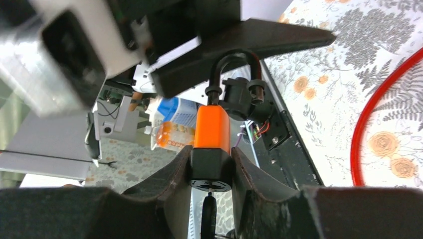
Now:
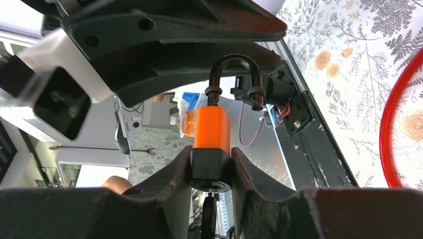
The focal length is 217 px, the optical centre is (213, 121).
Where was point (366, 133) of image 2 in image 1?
[339, 150]
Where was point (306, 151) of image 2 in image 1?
[282, 166]
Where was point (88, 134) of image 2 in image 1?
[41, 140]
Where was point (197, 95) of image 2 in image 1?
[175, 107]
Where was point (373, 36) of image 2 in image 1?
[345, 67]
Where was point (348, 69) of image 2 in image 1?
[324, 93]
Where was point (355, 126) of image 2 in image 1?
[329, 144]
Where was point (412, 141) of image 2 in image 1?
[377, 158]
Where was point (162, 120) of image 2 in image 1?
[130, 133]
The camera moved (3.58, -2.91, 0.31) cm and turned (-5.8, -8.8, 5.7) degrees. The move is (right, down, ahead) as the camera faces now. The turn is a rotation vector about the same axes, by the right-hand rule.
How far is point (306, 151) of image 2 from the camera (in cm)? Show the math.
Same point in image 1: (282, 166)
Lens distortion: small
With the camera's turn undone = (282, 166) rotated by (5.8, 8.8, -5.7) degrees = (323, 137)
Shift in x = 323 − 306 = 17 px
Pixels from centre = 323 − 213 = 110 px
Depth = (focal length × move right − pixels from centre × move ahead) ÷ shift = (217 × 3.58 − 110 × 0.31) ÷ 17 = (776.86 − 34.1) ÷ 17 = 742.76 ÷ 17 = 43.7 cm
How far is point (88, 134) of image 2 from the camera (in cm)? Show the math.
Same point in image 1: (41, 140)
Lens distortion: small
With the camera's turn undone = (41, 140) rotated by (5.8, 8.8, -5.7) degrees = (92, 131)
Shift in x = 92 − 88 = 4 px, too small to triangulate
Depth by eye ≈ 215.6 cm
